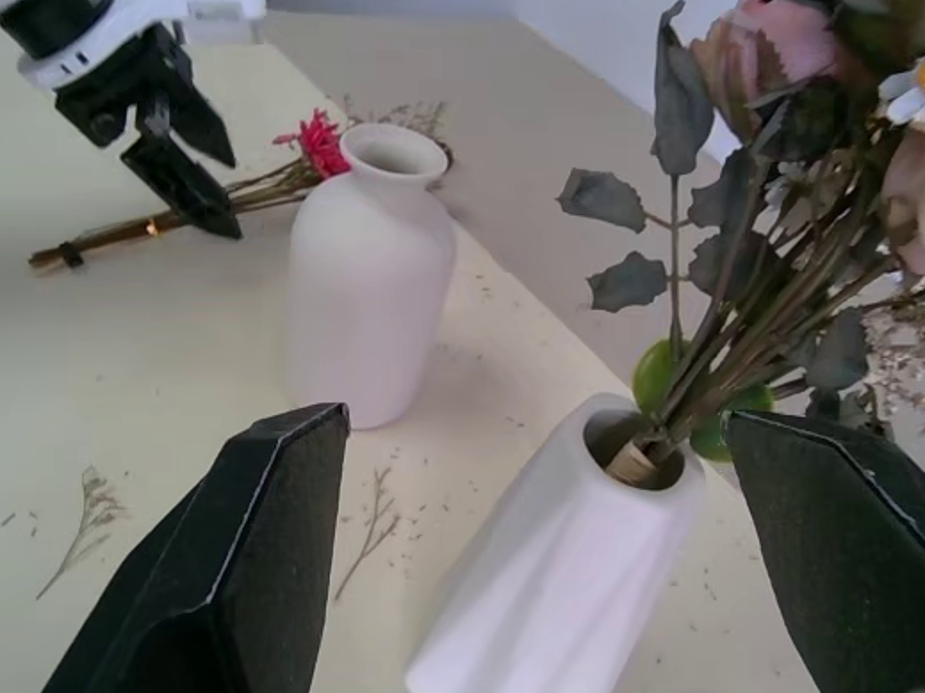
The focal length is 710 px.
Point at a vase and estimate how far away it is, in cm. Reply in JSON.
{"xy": [555, 581], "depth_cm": 20.7}
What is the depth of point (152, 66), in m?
0.351
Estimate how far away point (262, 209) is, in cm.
48.2
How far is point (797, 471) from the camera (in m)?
0.085
